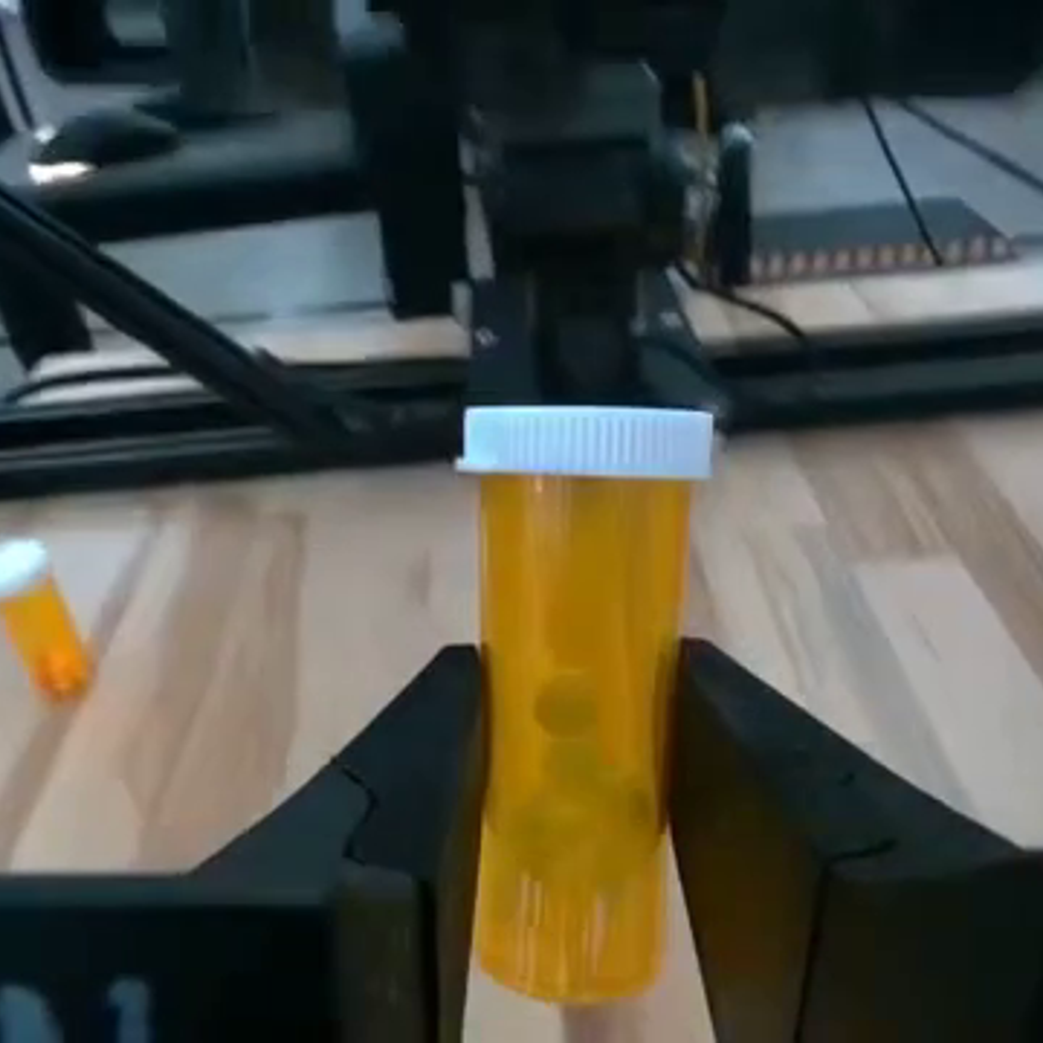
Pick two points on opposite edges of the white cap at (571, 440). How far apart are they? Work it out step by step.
Actual size ≈ 2.6 cm
Edge pixels: (465, 437), (714, 446)
Apparent size = √((714 − 465)² + (446 − 437)²) = 249 px
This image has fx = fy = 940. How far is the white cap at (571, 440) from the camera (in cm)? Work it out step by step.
Depth = focal length × actual size ÷ apparent size = 940 × 2.6 ÷ 249 = 9.8 cm
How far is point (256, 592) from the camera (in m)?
0.414
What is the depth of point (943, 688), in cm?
32.7
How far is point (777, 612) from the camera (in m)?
0.367
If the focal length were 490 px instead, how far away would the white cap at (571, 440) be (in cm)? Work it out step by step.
Depth = focal length × actual size ÷ apparent size = 490 × 2.6 ÷ 249 = 5.1 cm
